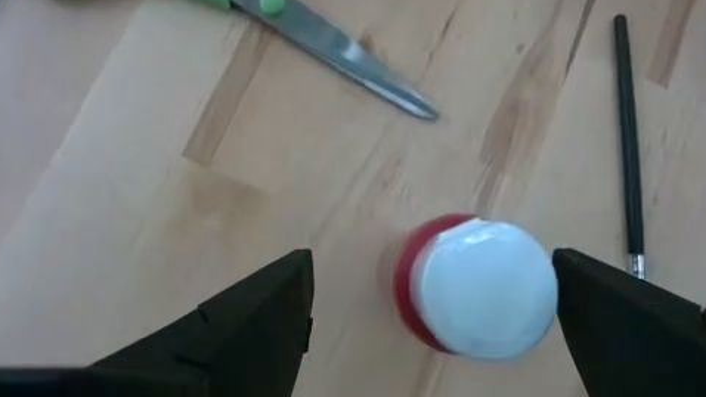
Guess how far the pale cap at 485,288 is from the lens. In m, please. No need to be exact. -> About 0.09 m
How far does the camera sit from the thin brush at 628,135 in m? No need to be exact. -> About 0.19 m
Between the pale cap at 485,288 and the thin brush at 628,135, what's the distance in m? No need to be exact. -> About 0.14 m
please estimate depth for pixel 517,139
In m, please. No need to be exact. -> About 0.20 m
